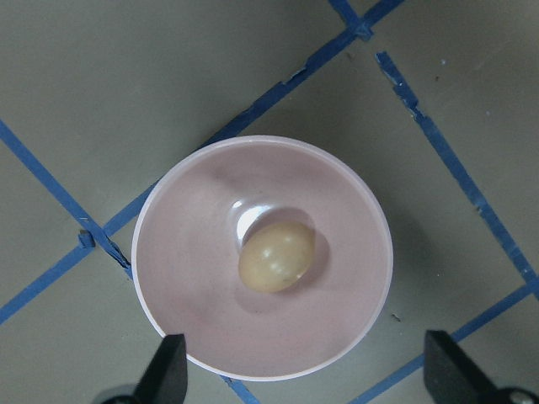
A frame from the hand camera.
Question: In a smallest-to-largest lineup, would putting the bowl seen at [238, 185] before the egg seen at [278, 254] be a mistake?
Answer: yes

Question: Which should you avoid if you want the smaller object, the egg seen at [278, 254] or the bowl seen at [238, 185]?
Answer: the bowl

